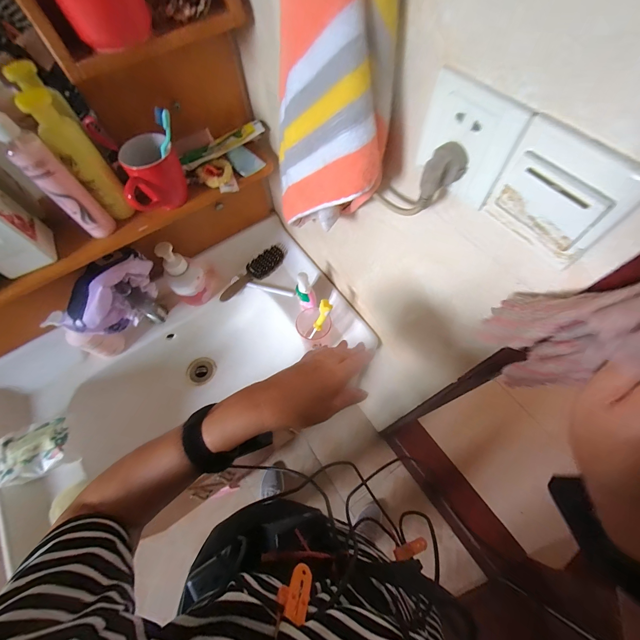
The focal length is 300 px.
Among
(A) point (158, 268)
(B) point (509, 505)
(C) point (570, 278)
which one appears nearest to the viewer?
(C) point (570, 278)

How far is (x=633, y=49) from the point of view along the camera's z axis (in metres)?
0.157

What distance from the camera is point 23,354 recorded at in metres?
0.691

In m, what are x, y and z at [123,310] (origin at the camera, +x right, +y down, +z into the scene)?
(-0.420, -0.020, 0.636)

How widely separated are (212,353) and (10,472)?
436 millimetres

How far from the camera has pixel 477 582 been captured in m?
1.042

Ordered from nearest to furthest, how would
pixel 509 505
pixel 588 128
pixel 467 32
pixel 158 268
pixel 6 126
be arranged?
1. pixel 588 128
2. pixel 467 32
3. pixel 6 126
4. pixel 158 268
5. pixel 509 505

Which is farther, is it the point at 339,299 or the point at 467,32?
the point at 339,299

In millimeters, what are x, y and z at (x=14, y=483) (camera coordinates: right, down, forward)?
(-592, 316, 577)

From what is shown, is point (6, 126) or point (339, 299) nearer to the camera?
point (6, 126)

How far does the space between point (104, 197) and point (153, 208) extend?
0.234 feet

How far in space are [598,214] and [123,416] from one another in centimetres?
97.2

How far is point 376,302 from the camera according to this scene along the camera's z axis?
604 mm

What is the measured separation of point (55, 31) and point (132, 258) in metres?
0.326

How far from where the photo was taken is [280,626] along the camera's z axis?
0.749ft

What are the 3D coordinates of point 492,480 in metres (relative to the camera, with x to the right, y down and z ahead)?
(0.761, 0.711, 1.318)

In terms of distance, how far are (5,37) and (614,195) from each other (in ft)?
4.366

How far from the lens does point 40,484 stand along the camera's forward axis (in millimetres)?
608

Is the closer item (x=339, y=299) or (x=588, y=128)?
(x=588, y=128)

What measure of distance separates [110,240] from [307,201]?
0.369 meters

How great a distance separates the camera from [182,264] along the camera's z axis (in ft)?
2.225

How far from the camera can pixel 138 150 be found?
1.584ft

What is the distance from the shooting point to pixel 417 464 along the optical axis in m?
1.311
